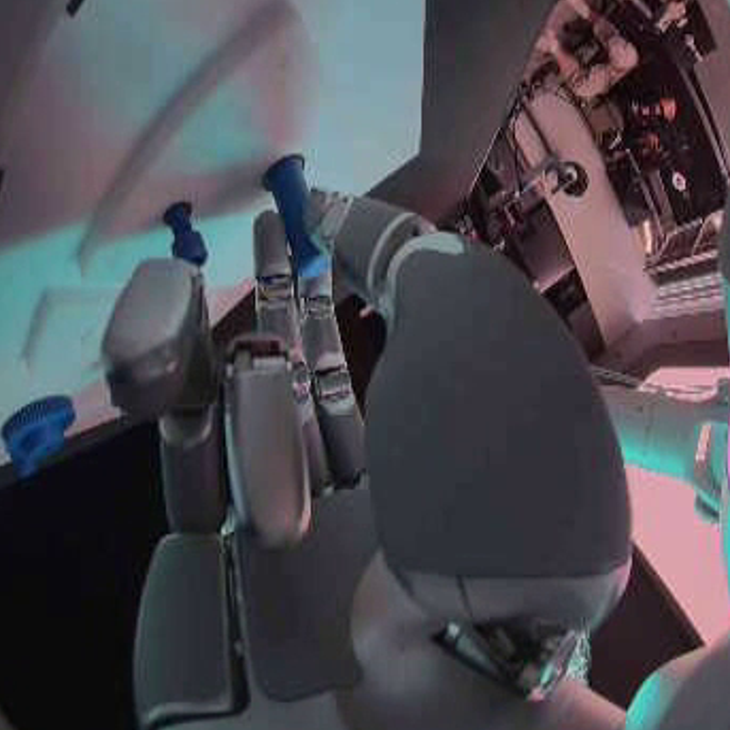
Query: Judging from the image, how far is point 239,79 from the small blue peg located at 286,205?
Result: Approx. 4.8 cm
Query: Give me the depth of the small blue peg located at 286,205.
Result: Approx. 11.0 cm
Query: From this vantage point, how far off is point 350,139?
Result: Approx. 13.4 cm
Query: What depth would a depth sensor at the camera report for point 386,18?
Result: Approx. 7.4 cm
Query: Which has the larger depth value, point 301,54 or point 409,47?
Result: Point 409,47
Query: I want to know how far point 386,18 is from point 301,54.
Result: Approx. 3.6 cm
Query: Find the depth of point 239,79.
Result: Approx. 6.5 cm
